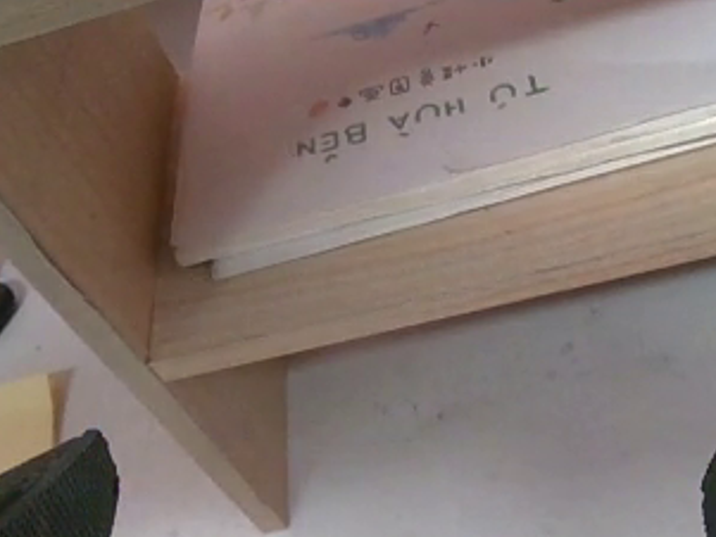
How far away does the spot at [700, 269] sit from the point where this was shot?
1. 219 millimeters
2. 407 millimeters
2. 407 millimeters
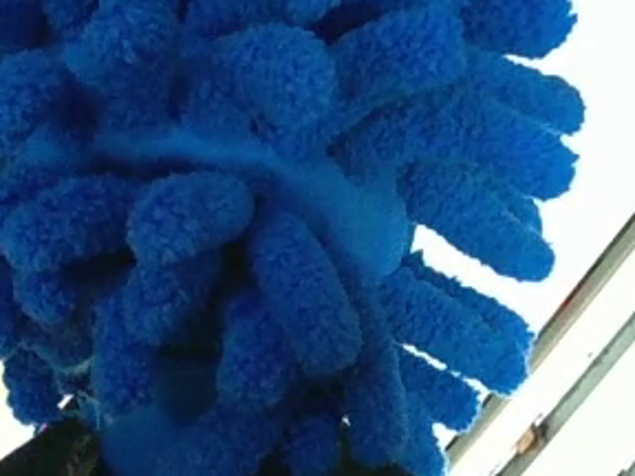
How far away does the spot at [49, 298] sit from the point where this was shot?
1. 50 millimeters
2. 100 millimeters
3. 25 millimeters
2. 100 millimeters
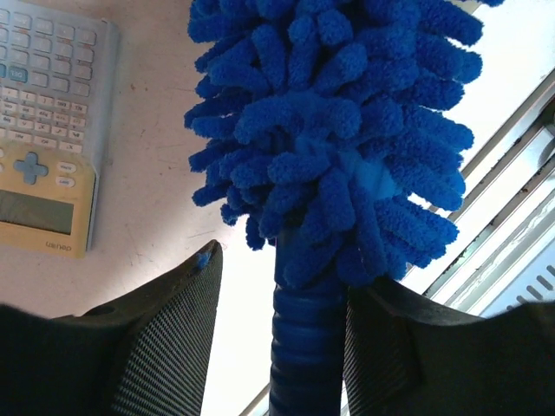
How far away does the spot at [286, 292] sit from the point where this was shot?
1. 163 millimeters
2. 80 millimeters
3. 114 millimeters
3. 114 millimeters
